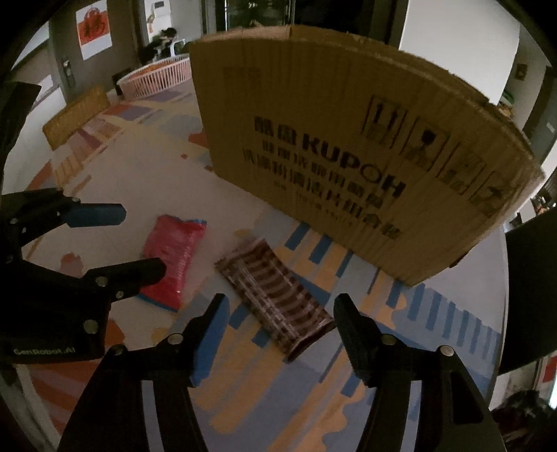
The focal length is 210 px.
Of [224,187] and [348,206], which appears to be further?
[224,187]

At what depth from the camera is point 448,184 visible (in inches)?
3.07

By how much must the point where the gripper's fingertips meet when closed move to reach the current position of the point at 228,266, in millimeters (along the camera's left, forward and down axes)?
(44, 36, -15)

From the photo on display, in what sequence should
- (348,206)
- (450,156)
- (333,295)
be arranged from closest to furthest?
(450,156)
(348,206)
(333,295)

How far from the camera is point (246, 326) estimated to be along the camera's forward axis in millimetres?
147

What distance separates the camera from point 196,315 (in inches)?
5.85

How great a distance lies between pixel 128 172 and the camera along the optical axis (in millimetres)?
235

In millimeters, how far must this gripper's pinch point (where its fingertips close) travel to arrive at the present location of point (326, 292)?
48

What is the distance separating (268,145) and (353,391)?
0.188m

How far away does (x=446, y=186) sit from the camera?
0.262ft

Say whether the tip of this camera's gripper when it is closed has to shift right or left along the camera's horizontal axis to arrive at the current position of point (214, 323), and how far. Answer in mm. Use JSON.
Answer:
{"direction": "left", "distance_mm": 33}

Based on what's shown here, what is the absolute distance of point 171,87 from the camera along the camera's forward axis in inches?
16.77

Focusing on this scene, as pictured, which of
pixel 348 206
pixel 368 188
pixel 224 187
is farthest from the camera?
pixel 224 187

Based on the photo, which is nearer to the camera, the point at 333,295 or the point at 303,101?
the point at 303,101

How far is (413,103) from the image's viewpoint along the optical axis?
0.063 m

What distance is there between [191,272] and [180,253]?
1.8 cm

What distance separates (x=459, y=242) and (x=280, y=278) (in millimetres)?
128

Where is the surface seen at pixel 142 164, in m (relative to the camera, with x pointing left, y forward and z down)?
(0.196, 0.242, -0.105)

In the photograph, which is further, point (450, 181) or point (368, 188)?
point (368, 188)

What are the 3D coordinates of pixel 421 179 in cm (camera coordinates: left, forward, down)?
(-7.0, 8.8, -3.0)

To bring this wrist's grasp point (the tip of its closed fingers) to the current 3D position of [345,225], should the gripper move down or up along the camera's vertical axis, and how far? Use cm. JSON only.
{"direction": "up", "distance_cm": 4.7}

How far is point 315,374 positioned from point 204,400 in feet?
0.275

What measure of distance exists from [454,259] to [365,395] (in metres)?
0.115

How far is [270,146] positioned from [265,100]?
0.119 ft

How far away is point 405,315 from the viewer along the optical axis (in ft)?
0.498

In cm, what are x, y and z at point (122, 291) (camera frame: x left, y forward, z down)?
(8.3, 8.6, 2.7)

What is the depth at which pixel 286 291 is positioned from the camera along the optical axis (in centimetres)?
15.5
